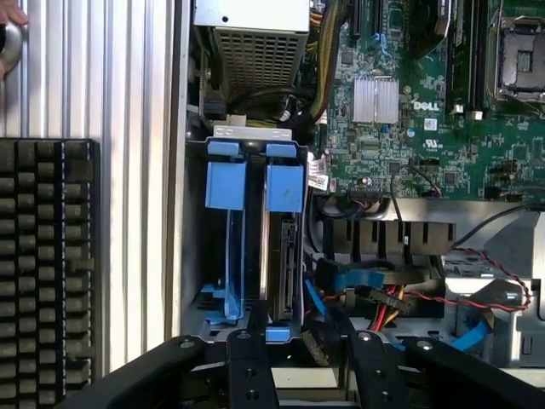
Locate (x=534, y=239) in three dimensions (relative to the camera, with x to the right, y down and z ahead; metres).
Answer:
(0.206, 0.025, 0.260)

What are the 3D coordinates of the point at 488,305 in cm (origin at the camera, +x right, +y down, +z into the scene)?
(12.9, 5.8, 19.8)

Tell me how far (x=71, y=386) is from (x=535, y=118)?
21.01 inches

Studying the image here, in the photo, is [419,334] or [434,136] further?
[434,136]

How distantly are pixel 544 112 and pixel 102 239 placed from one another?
0.473 metres

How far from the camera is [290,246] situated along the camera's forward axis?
20.0 cm

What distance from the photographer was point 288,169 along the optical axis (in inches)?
7.55

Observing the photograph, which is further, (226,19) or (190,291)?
(190,291)

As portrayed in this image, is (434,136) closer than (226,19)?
No

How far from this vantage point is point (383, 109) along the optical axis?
32.7 centimetres

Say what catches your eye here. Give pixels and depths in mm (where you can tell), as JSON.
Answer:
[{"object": "adjacent blue cables", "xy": [358, 279]}, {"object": "disk", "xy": [284, 247], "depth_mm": 199}]

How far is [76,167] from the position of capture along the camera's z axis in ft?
1.037

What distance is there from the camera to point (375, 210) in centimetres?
34.2

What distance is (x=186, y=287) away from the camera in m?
0.212

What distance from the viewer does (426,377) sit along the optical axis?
0.096m

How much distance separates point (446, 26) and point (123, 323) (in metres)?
0.407

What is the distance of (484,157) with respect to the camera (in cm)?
34.1

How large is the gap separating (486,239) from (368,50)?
22.7 centimetres
